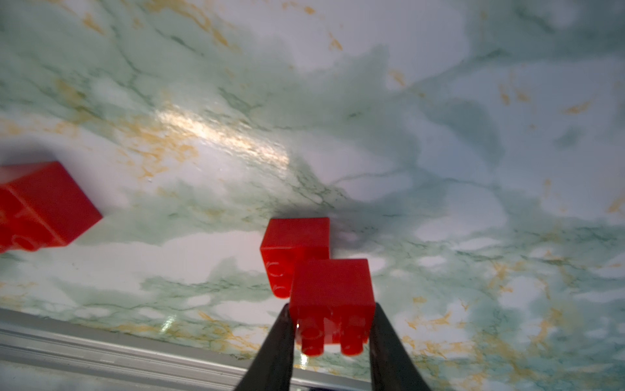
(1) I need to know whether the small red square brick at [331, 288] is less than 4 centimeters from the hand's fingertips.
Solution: yes
